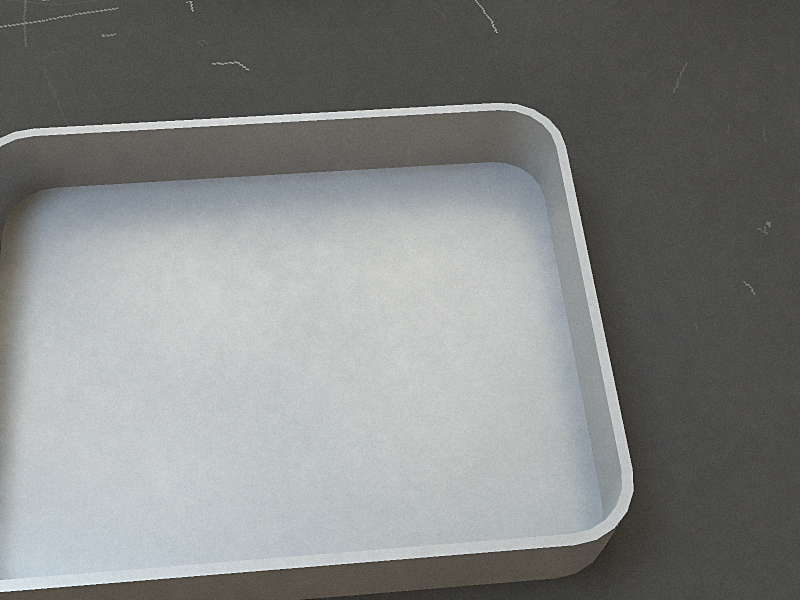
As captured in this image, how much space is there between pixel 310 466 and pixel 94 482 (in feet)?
0.147

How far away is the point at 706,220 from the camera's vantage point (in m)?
0.261

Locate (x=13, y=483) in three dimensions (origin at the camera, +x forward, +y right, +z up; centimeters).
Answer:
(22.1, -8.0, -3.8)

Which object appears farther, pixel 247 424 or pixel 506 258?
pixel 506 258

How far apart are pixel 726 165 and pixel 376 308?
0.099 metres

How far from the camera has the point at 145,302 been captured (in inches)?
9.56

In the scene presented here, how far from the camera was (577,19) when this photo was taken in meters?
0.293

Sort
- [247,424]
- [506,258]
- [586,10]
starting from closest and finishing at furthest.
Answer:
[247,424] → [506,258] → [586,10]

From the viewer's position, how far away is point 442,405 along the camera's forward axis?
23.2cm

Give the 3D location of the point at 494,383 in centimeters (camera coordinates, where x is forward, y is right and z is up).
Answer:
(23.5, 2.1, -1.8)

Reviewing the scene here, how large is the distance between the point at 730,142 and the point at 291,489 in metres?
0.143

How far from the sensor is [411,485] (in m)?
0.222

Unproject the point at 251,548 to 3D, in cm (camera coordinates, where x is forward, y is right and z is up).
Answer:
(21.5, -3.0, -5.0)

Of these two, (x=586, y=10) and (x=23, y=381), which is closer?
(x=23, y=381)

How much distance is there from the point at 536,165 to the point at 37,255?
12.0 cm

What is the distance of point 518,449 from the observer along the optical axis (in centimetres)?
22.7

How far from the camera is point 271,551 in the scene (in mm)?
215

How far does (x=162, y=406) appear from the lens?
23.0cm

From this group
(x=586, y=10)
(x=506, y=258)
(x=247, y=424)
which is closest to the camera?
(x=247, y=424)

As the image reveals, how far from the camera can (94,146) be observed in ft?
0.806

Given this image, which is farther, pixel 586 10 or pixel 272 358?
pixel 586 10

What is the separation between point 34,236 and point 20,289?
0.048ft

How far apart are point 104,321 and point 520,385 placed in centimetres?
9.4
